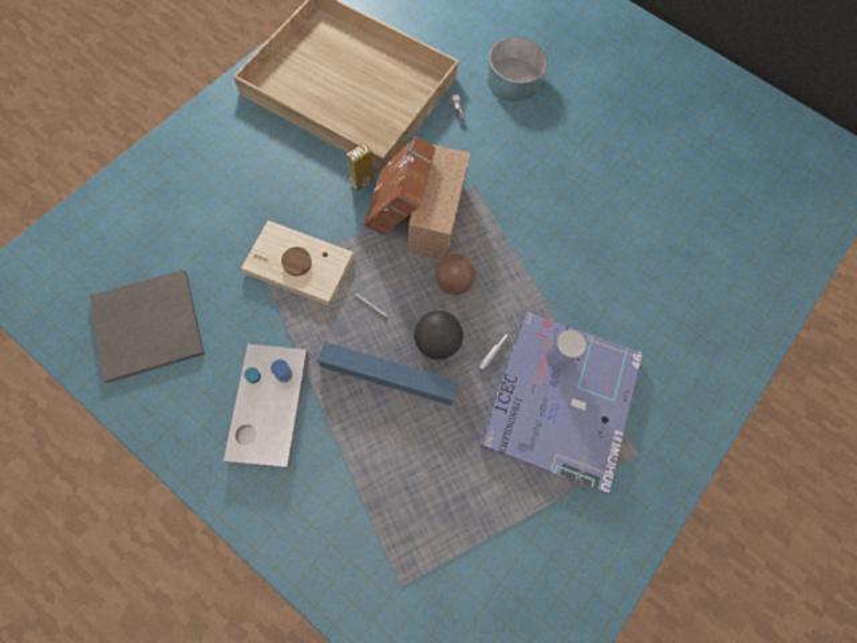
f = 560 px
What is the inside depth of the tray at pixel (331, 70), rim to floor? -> 2.6 centimetres.
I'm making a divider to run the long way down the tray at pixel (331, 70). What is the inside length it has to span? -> 20.2 centimetres.
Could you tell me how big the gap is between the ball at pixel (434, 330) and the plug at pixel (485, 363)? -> 2.9 centimetres.
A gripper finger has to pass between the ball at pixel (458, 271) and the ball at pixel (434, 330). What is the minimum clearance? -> 2.5 centimetres.
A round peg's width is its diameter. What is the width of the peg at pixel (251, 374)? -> 1.4 centimetres.
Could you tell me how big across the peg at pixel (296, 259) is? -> 3.1 centimetres.
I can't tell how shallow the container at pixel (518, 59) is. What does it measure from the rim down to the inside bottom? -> 2.9 centimetres.
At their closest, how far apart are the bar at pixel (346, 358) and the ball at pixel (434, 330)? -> 1.5 centimetres.
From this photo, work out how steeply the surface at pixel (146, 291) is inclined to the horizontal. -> 0°.
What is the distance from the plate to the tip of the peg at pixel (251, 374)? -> 0.9 centimetres.
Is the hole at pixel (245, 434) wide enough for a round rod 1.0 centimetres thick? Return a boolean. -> True
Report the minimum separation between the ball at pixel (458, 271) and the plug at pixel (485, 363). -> 6.0 centimetres.
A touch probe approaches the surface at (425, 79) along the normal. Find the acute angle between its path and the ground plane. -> 90°.
